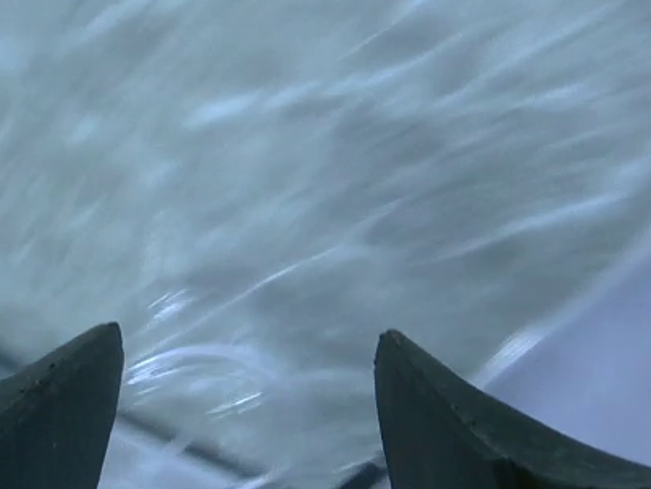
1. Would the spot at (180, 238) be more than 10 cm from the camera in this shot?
yes
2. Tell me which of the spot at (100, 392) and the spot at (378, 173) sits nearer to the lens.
The spot at (100, 392).
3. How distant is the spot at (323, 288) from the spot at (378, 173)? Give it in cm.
About 5.9 cm, straight-line.
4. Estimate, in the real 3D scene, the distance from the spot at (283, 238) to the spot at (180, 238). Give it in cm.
Estimated: 4.3 cm.
